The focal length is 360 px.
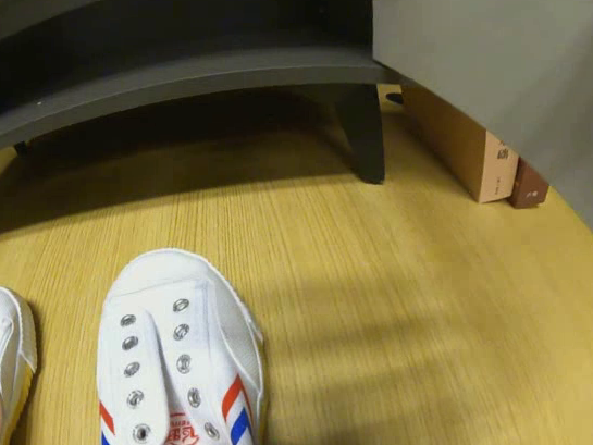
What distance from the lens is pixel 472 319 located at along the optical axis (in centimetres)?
18.5

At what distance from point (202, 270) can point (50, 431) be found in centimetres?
13.7

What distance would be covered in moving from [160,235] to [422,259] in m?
0.186

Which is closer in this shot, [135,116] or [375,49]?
[375,49]

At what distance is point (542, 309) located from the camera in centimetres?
19.0

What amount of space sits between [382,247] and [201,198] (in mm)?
146

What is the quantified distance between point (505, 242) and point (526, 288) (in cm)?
4.8

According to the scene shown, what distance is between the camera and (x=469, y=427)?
0.132m

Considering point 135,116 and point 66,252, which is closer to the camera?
point 66,252

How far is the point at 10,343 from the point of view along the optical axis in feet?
0.441

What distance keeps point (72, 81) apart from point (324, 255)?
0.293 meters

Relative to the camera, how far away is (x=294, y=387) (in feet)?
0.500

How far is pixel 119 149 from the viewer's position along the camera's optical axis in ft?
1.174

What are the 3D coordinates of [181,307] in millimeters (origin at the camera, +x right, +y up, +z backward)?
(-51, -42, -143)

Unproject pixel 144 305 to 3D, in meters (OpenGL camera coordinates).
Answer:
(-0.071, -0.042, -0.145)

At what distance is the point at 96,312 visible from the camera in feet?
0.606

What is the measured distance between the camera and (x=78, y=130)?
43.1 cm

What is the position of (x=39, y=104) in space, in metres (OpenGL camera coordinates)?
(-0.196, 0.125, -0.211)

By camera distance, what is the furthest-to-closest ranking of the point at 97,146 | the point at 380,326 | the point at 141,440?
the point at 97,146
the point at 380,326
the point at 141,440

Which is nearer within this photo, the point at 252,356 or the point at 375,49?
the point at 252,356

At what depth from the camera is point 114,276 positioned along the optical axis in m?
0.209

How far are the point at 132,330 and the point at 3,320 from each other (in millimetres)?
101

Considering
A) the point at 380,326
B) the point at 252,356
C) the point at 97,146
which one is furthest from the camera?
the point at 97,146
